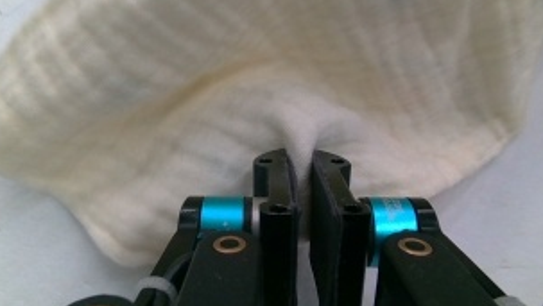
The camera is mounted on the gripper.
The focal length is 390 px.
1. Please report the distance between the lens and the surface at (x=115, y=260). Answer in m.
around 0.094 m
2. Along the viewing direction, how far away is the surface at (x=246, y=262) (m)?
around 0.064 m
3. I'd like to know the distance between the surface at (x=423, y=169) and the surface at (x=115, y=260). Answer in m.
around 0.088 m
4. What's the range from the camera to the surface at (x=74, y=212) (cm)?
around 10.3 cm
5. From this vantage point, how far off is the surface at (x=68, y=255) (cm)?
around 11.3 cm
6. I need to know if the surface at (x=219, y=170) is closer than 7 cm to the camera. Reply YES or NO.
NO
